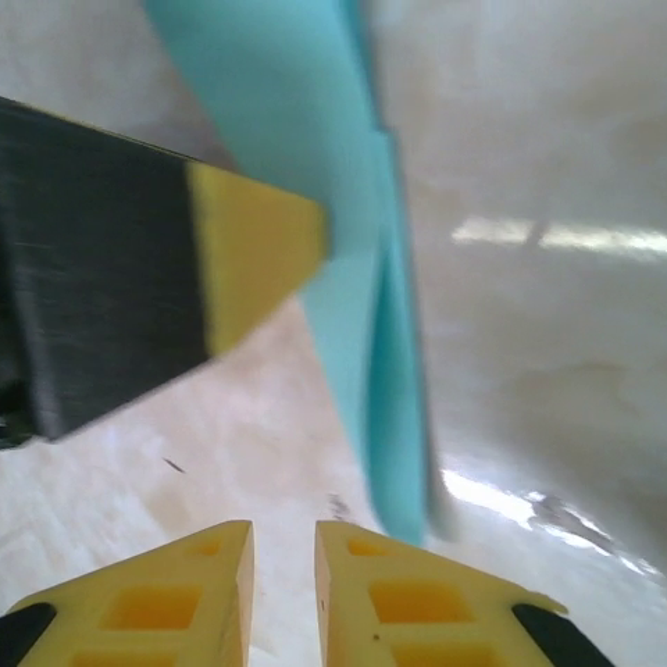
What advance is still needed to bring the fingertips level with the teal-blue paper @ (277, 70)?
(A) 3 inches
(B) 1 inch
Answer:
(A)
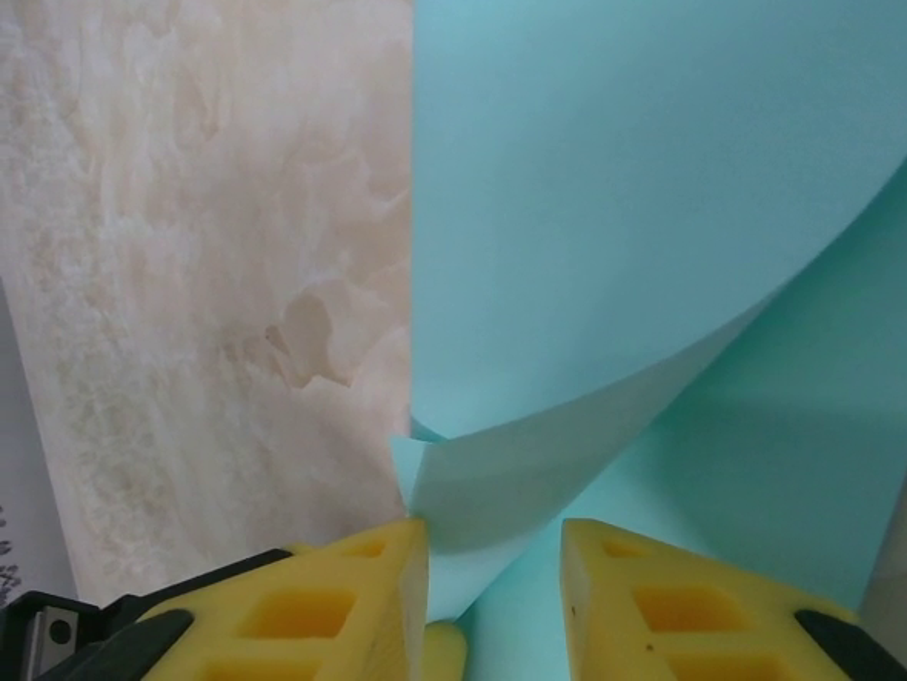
What advance is still needed to bring the fingertips level with the paper @ (654, 126)?
Answer:
1 inch
